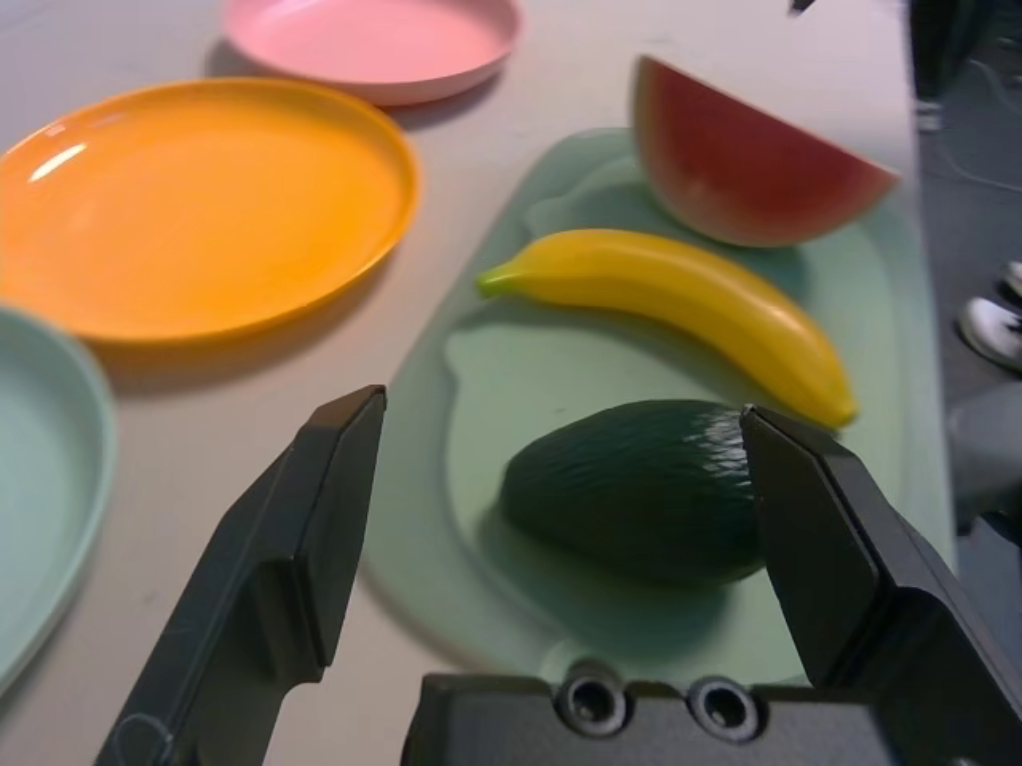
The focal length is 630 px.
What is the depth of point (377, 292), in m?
0.293
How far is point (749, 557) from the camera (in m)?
0.170
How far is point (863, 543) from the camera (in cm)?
8.4
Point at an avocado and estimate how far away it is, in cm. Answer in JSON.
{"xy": [637, 487], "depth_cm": 17.1}
